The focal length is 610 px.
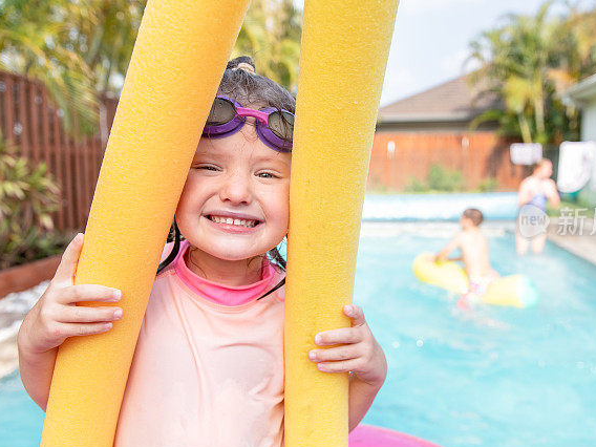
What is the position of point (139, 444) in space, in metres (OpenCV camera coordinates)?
(-0.34, 0.47, 1.31)

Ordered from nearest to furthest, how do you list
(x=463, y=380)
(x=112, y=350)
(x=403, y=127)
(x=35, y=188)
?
(x=112, y=350) < (x=463, y=380) < (x=35, y=188) < (x=403, y=127)

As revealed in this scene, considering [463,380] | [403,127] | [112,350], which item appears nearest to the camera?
[112,350]

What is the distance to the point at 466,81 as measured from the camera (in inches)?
862

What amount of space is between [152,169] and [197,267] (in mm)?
461

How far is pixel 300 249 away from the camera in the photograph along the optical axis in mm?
1090

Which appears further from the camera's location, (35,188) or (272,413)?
(35,188)

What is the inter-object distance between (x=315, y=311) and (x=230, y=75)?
62 cm

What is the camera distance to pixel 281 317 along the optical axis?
1386 millimetres

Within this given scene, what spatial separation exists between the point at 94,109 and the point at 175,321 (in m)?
8.00

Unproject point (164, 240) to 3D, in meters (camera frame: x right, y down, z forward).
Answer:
(-0.25, 0.03, 1.13)

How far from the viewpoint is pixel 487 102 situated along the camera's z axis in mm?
24121

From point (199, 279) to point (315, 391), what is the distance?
37 centimetres

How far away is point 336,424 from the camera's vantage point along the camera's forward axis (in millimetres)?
1252

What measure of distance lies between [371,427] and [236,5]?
78.6 inches

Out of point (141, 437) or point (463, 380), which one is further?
point (463, 380)

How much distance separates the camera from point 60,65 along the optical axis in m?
8.92

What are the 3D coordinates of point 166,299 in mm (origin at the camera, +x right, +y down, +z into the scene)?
(-295, 171, 1384)

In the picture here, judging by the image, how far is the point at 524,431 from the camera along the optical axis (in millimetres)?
4558

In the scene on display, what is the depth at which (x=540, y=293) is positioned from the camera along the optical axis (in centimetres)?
807

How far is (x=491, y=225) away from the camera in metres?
13.7

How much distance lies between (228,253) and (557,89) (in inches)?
796

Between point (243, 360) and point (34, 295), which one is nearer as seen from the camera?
point (243, 360)
